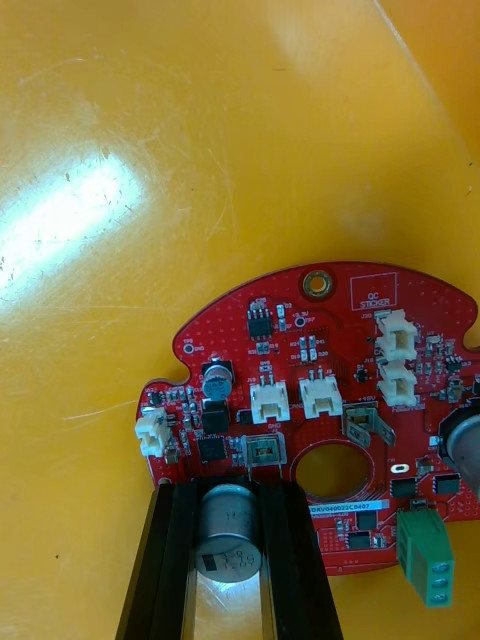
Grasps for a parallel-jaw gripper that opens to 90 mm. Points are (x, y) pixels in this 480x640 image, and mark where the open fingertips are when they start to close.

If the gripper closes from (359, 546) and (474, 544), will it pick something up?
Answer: Yes

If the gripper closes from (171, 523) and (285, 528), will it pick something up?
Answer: No

